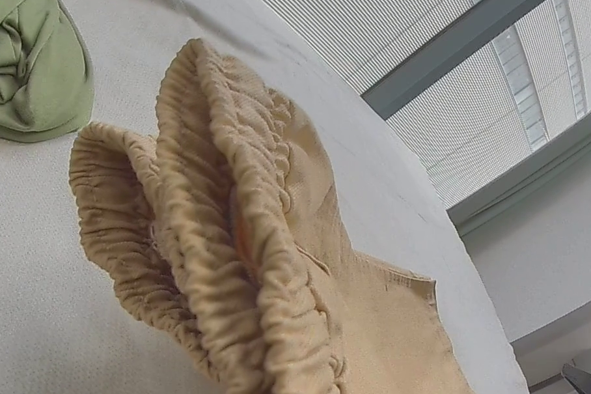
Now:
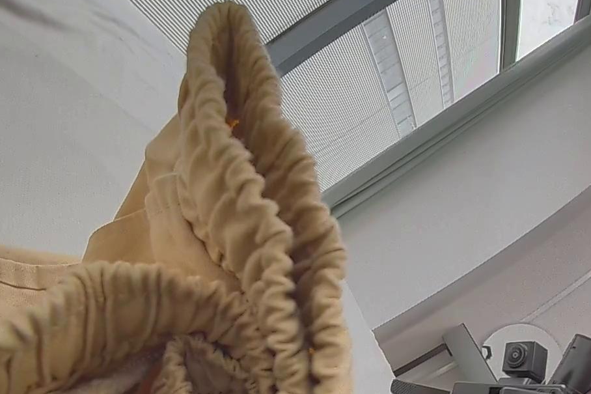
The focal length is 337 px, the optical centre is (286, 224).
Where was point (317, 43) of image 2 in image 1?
[457, 55]
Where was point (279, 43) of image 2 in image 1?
[417, 58]
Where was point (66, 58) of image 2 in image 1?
[278, 86]
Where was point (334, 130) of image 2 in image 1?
[474, 140]
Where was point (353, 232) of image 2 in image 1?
[489, 243]
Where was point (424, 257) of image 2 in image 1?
[562, 272]
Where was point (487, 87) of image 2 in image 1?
out of view
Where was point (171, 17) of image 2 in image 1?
[321, 38]
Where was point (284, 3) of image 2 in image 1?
[424, 18]
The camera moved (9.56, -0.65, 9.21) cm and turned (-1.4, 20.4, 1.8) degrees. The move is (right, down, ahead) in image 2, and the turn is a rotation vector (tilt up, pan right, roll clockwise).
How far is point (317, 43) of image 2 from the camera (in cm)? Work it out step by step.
In image 1: (457, 55)
Lens distortion: too large to triangulate
Estimated depth: about 125.9 cm
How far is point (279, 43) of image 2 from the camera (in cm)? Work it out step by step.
In image 1: (417, 58)
Lens distortion: too large to triangulate
Estimated depth: about 128.6 cm
